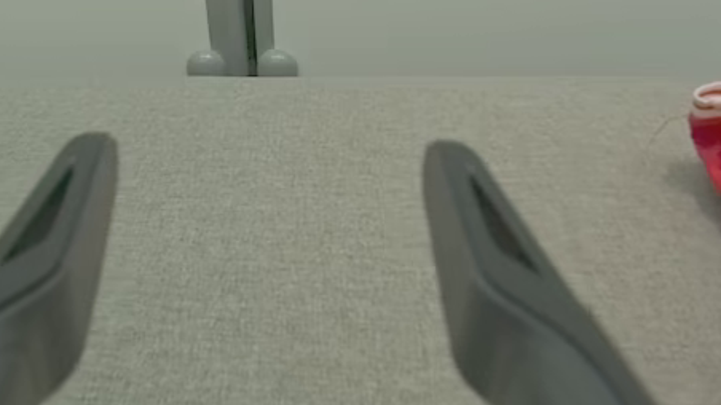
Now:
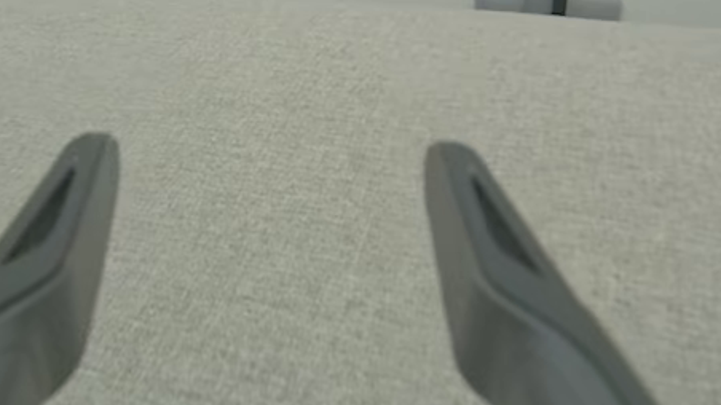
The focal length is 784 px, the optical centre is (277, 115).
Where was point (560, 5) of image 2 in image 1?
[253, 68]
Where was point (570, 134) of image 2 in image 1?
[189, 152]
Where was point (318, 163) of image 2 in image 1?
[15, 188]
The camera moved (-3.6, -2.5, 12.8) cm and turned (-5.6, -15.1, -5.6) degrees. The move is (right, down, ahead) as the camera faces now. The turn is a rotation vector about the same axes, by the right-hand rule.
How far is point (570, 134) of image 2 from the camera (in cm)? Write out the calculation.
Same point in image 1: (189, 152)
Lens distortion: small
With the camera's turn undone = (189, 152) rotated by (5.6, 15.1, 5.6) degrees = (397, 76)
Shift in x = 397 - 570 = -173 px
Pixels from centre = 397 - 277 = 120 px
Depth = (focal length * move right - pixels from centre * move ahead) / shift = (784 * (-3.6) - 120 * 12.8) / (-173) = (-2822.4 - 1536) / (-173) = -4358.4 / (-173) = 25.2 cm
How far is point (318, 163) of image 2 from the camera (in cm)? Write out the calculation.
Same point in image 1: (15, 188)
Lens distortion: small
With the camera's turn undone = (15, 188) rotated by (5.6, 15.1, 5.6) degrees = (229, 94)
Shift in x = 229 - 318 = -89 px
Pixels from centre = 229 - 277 = -48 px
Depth = (focal length * move right - pixels from centre * move ahead) / shift = (784 * (-3.6) - (-48) * 12.8) / (-89) = (-2822.4 - (-614.4)) / (-89) = -2208 / (-89) = 24.8 cm
